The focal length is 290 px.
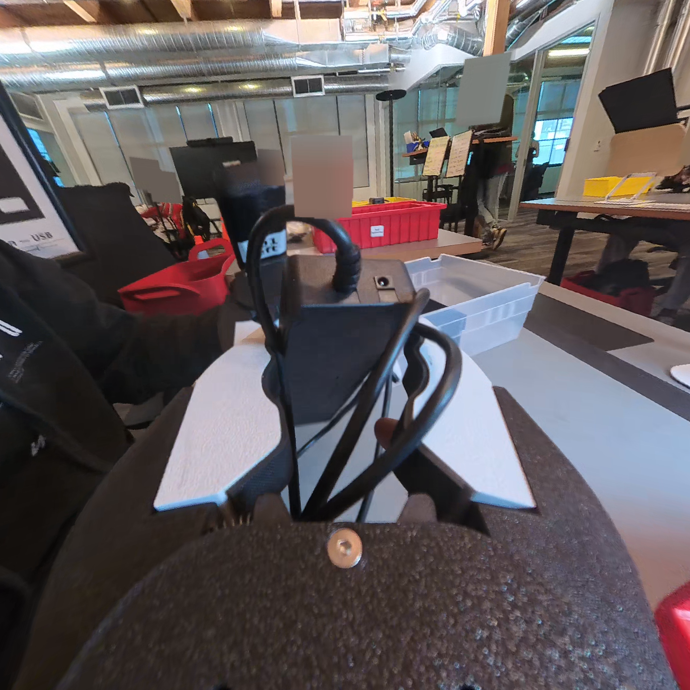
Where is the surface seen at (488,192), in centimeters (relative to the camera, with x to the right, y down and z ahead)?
(166.8, -177.2, 336.2)

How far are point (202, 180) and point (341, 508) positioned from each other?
5649mm

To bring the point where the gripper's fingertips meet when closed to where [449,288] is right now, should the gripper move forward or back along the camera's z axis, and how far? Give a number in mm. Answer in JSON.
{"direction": "forward", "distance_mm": 434}

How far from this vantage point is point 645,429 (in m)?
0.295

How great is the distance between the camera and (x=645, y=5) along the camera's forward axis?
3.322m

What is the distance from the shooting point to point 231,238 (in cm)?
21.6

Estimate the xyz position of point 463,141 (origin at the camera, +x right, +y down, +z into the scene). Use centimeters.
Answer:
(99.5, -171.2, 243.4)

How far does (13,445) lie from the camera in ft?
0.743

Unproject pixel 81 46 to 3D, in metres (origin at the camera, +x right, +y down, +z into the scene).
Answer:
(-3.461, -3.914, 3.801)

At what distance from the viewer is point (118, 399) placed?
0.394 metres

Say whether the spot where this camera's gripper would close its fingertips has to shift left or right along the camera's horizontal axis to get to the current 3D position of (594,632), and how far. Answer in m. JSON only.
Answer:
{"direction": "right", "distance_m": 0.038}

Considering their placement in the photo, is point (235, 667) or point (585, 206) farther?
point (585, 206)

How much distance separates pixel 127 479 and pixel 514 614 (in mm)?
77

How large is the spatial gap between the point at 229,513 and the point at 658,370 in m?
0.527

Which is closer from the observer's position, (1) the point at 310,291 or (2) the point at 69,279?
(1) the point at 310,291

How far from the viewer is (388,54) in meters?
4.812

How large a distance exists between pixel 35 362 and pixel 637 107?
233.8 centimetres

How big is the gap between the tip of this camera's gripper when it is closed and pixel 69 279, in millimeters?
381

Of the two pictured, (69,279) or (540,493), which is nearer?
(540,493)

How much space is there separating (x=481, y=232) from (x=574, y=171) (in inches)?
71.87

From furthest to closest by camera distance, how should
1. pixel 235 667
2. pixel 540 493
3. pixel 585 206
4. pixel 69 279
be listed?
pixel 585 206 → pixel 69 279 → pixel 540 493 → pixel 235 667

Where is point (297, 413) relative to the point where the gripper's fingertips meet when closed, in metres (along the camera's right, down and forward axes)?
(-0.024, 0.043, 0.001)

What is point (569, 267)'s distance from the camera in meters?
2.901

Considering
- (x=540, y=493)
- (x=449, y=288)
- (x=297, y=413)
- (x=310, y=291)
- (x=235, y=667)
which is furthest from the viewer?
(x=449, y=288)

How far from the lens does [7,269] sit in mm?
286

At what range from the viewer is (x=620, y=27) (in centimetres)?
339.0

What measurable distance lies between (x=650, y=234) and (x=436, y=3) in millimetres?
4623
